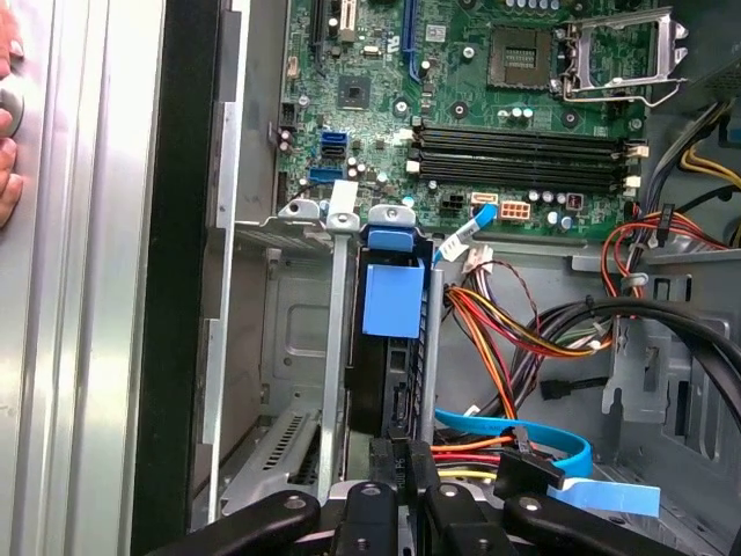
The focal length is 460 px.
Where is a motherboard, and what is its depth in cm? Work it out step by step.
Pixel: (431, 103)
Endpoints: (281, 109), (642, 121)
Apparent span = √((642 - 281)² + (121 - 109)²) = 361 px
Real span ≈ 24.4 cm
Distance from the camera = focal length × real span / apparent span = 460 × 24.4 / 361 = 31.1 cm
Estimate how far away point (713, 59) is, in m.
0.260
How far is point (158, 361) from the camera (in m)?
0.157
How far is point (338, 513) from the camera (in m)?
0.107
